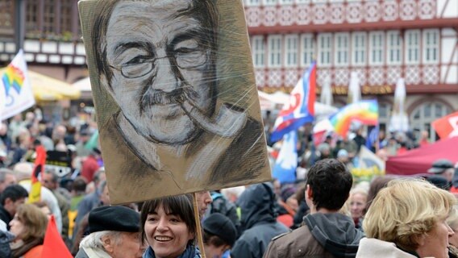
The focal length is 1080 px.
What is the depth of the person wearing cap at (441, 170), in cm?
1110.2
